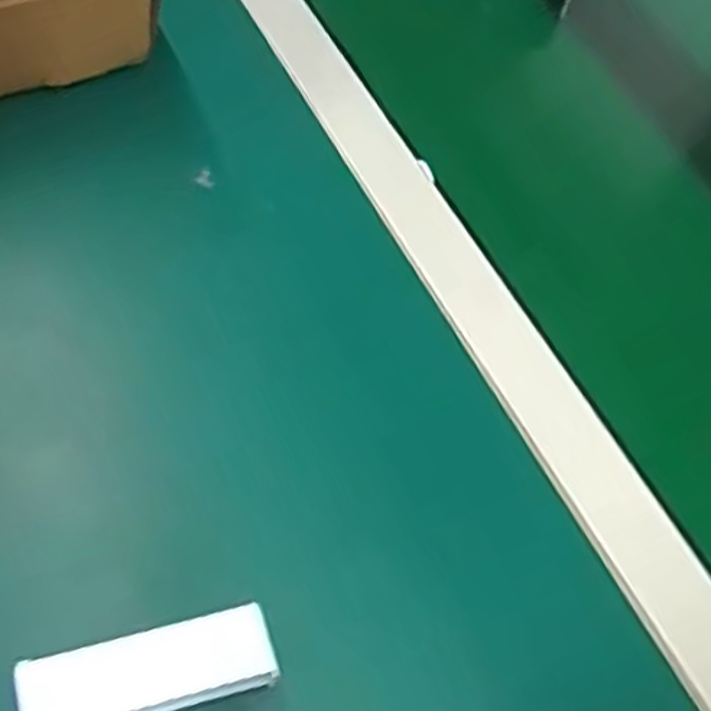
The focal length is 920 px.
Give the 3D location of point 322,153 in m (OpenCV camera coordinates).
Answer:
(-0.019, -0.118, 0.534)

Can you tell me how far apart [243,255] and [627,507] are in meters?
0.247

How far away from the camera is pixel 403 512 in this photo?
1.667 ft

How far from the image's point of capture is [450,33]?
0.818 metres

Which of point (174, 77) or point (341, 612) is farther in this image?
point (174, 77)

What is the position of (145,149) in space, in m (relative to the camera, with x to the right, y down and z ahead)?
(-0.126, -0.124, 0.540)

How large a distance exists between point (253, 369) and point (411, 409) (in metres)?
0.091

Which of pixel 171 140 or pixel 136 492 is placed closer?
pixel 136 492

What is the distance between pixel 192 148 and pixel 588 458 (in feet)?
0.935

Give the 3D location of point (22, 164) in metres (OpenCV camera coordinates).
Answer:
(-0.200, -0.115, 0.532)

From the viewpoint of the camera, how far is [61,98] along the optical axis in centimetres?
54.9

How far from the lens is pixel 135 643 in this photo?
0.380m

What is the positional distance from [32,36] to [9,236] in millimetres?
118

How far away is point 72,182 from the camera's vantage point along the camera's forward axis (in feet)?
1.744

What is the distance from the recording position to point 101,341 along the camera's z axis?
505mm

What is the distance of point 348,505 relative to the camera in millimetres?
506

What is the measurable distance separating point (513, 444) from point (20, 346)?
0.895 feet

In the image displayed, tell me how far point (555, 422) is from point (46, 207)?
31.3 centimetres

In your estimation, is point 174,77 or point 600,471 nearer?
point 600,471

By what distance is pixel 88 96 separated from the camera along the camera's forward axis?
555 mm

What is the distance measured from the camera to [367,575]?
0.498 m
